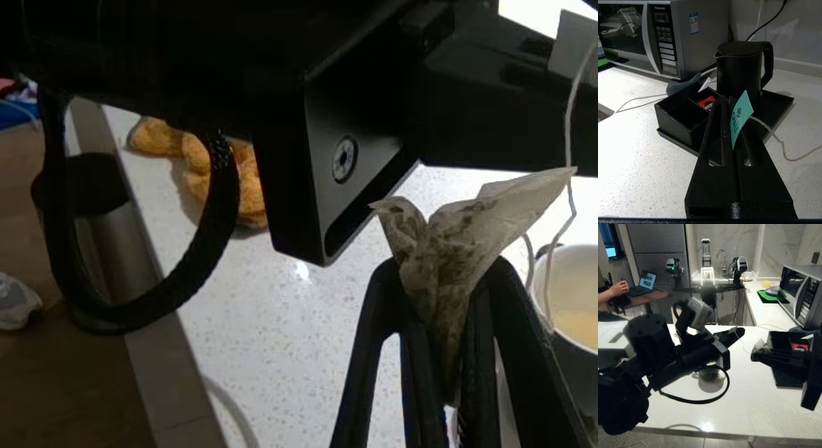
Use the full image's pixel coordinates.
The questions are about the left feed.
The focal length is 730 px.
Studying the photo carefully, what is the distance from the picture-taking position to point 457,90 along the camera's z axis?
0.597ft

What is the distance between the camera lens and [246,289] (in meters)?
0.523

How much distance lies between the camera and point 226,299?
515 mm

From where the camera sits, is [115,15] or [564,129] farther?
[115,15]

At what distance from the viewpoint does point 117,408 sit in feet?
4.798

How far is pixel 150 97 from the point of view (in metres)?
0.219

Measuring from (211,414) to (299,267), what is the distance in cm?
14.1

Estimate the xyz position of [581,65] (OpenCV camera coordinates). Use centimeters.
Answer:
(6.6, -3.7, 16.8)

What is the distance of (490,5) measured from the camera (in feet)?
0.712

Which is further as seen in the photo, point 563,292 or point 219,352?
point 219,352

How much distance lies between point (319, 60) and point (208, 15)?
0.045m

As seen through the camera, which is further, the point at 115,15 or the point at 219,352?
the point at 219,352

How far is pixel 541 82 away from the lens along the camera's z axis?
0.174 m

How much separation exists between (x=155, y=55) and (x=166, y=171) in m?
0.417

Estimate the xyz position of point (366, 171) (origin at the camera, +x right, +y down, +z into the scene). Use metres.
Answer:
(0.018, -0.013, 0.191)

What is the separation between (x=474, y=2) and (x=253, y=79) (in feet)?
0.246

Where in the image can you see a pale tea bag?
[465, 238]

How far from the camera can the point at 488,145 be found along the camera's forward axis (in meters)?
0.185
